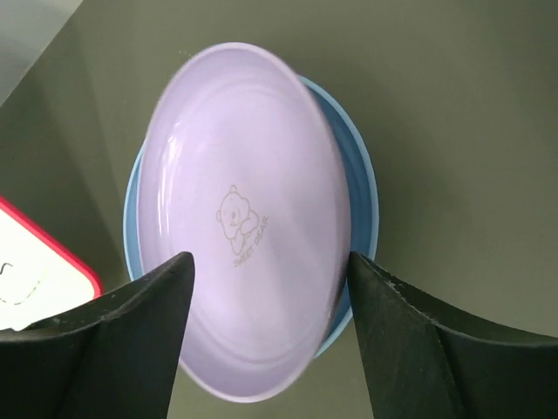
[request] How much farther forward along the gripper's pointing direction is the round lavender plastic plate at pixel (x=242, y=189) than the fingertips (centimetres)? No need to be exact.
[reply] 6
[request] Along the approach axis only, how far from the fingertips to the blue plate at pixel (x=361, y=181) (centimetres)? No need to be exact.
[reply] 4
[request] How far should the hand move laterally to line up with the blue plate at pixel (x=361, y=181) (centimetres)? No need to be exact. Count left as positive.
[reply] -4
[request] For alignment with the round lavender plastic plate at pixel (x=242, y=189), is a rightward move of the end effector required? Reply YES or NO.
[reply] NO
